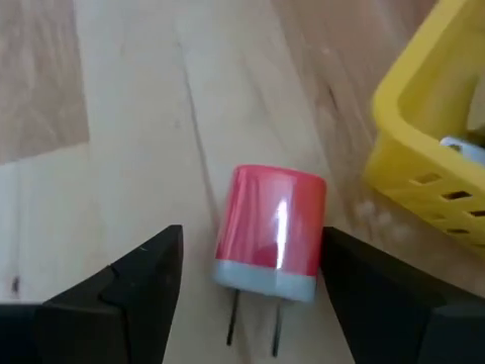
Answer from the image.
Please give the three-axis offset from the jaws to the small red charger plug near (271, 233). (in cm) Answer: right: 0.3 centimetres, up: 1.2 centimetres and back: 1.6 centimetres
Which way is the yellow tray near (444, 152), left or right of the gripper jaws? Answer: right
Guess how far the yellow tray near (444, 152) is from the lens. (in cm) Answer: about 6.3 centimetres
